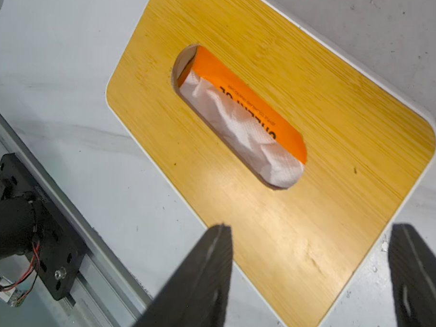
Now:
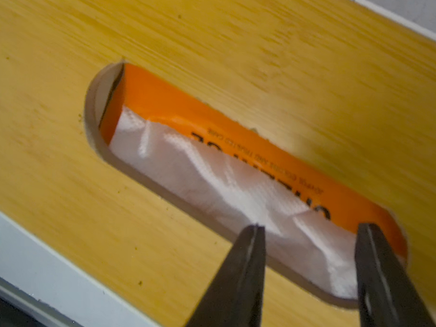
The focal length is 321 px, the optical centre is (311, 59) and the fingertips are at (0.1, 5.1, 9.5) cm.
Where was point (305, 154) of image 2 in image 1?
[268, 100]
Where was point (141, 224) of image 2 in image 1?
[182, 130]
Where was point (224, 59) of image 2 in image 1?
[242, 48]
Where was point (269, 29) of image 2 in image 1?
[263, 37]
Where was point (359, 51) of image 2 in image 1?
[298, 51]
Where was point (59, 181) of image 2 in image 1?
[149, 103]
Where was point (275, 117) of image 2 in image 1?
[258, 79]
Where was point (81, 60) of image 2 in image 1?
[179, 41]
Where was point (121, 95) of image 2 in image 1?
[192, 64]
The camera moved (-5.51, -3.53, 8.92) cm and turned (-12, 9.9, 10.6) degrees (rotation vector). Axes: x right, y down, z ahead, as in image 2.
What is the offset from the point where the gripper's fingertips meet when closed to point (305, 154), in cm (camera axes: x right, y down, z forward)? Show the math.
Same point in image 1: (268, 100)
Lens distortion: small
Corrected for the turn = (268, 100) rotated by (12, -9.9, -10.6) degrees = (213, 46)
Disparity in y = 46 - 154 = -108 px
Pixels from centre = 46 - 59 = -13 px
Depth = (focal length * move down - pixels from centre * move ahead) / disparity = (321 * (-3.53) - (-13) * 8.92) / (-108) = (-1133.13 - (-115.96)) / (-108) = -1017.17 / (-108) = 9.4 cm
Right of the camera ≈ -0.2 cm
Down from the camera ≈ 2.6 cm
Offset = (right, down, depth) - fingertips = (-0.2, 2.6, 9.4) - (0.1, 5.1, 9.5) = (-0.3, -2.5, -0.1) cm
Between the fingers? no
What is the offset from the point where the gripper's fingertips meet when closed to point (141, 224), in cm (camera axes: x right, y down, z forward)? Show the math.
Same point in image 1: (182, 130)
Lens distortion: small
Corrected for the turn = (182, 130) rotated by (12, -9.9, -10.6) degrees = (128, 94)
Disparity in y = 94 - 224 = -130 px
Pixels from centre = 94 - 59 = 35 px
Depth = (focal length * move down - pixels from centre * move ahead) / disparity = (321 * (-3.53) - 35 * 8.92) / (-130) = (-1133.13 - 312.2) / (-130) = -1445.33 / (-130) = 11.1 cm
Right of the camera ≈ -5.9 cm
Down from the camera ≈ 5.3 cm
Offset = (right, down, depth) - fingertips = (-5.9, 5.3, 11.1) - (0.1, 5.1, 9.5) = (-6.0, 0.2, 1.6) cm
Between the fingers? no
